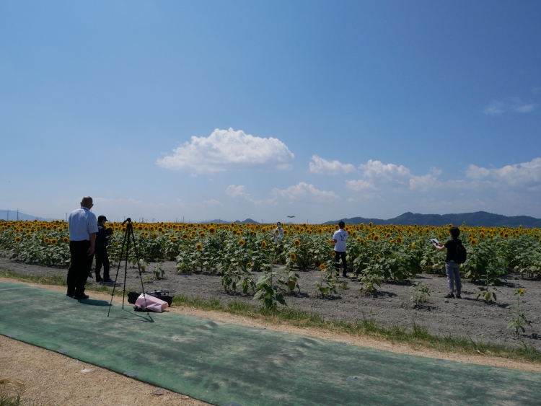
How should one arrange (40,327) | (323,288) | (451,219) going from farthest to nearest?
1. (451,219)
2. (323,288)
3. (40,327)

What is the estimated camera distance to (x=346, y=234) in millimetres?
11992

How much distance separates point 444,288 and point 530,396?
6.72 metres

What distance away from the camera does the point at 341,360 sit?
178 inches

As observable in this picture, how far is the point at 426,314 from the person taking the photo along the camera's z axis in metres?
7.62

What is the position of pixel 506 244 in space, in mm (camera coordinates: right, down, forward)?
(7836, 1364, 13164)

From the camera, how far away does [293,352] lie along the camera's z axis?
15.4ft

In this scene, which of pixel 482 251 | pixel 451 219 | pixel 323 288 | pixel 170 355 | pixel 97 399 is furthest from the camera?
pixel 451 219

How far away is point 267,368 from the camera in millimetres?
4172

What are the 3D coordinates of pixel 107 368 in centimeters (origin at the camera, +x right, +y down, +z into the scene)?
(-171, 173, 415)

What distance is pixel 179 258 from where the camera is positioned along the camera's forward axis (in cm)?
1223

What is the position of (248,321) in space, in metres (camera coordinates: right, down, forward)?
(-0.36, 1.94, 6.47)

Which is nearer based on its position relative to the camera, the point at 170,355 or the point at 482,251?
the point at 170,355

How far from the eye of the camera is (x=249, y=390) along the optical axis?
3.64 m

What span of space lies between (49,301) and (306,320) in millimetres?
4594

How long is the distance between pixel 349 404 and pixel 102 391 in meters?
2.27

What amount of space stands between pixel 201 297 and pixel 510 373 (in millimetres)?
6037

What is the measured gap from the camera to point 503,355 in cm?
522

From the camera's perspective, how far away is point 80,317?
6023 millimetres

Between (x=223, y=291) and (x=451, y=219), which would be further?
(x=451, y=219)

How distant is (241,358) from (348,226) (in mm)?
13376

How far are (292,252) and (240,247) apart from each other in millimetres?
1949

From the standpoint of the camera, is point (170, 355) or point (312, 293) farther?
point (312, 293)
